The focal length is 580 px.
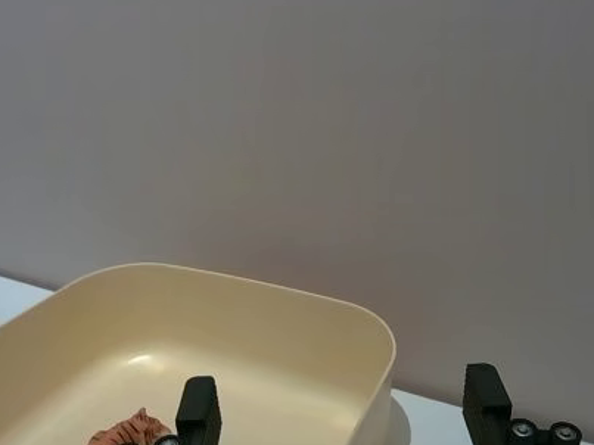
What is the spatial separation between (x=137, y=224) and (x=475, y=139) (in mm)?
279

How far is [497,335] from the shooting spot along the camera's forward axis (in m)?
0.359

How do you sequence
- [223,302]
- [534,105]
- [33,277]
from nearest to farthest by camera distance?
[534,105], [223,302], [33,277]

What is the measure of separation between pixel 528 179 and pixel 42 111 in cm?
36.2

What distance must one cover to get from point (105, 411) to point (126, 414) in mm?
16

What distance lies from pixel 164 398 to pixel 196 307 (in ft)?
0.228

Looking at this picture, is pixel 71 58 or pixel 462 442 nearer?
pixel 462 442

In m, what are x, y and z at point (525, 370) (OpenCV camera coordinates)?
(0.147, 0.095, 0.360)

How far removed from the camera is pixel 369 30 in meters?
0.313

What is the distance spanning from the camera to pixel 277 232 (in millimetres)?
408

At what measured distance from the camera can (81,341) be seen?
42.7cm

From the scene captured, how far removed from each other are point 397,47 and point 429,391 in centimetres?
23.6

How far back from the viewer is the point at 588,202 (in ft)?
0.973

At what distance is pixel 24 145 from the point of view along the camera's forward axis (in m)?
0.493

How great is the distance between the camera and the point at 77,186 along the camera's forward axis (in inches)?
19.17

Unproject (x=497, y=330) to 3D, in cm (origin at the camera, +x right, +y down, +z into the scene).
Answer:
(12.7, 6.9, 35.8)

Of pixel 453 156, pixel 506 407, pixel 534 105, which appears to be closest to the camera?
pixel 506 407

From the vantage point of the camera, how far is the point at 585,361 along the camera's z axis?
33.7 centimetres

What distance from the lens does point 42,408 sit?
1.315ft

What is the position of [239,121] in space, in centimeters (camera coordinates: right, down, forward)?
(-3.6, -6.4, 38.0)

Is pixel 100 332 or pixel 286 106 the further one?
pixel 100 332

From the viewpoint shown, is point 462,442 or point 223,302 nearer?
point 462,442
